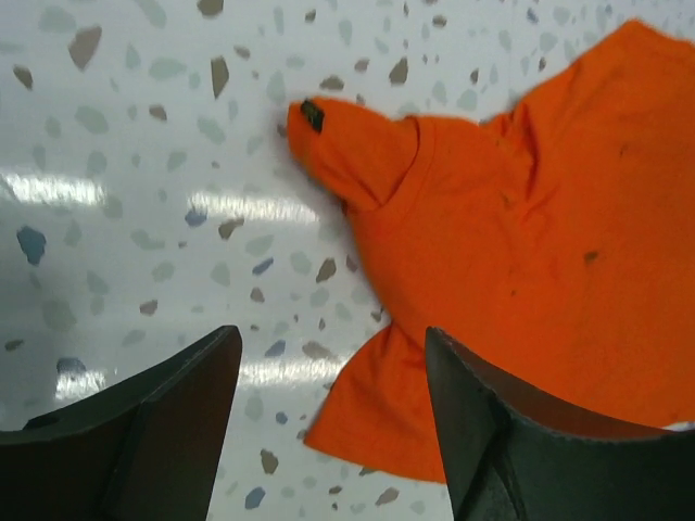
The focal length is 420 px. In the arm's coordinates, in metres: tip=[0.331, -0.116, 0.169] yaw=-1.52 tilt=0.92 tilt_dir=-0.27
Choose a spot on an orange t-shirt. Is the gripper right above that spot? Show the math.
Orange t-shirt: at (529, 232)
Going straight down, the gripper lands at: (254, 301)
Gap right in the picture: about 0.246 m
Gap up in the picture: about 0.057 m
Picture right, in the arm's axes = (cos(yaw), sin(yaw)) = (cos(-1.52), sin(-1.52)) = (0.051, -0.999)
Picture up, in the arm's axes = (-sin(yaw), cos(yaw)) = (0.999, 0.051)
Move = gap right * picture right + gap up * picture up = 0.246 * (0.051, -0.999) + 0.057 * (0.999, 0.051) = (0.069, -0.243) m
Goal = tip + move = (0.331, -0.116) + (0.069, -0.243) = (0.400, -0.359) m
Distance to move = sqrt(0.069^2 + (-0.243)^2) = 0.253 m
Lined up (within 0.02 m)? 0.253 >= 0.02, so no
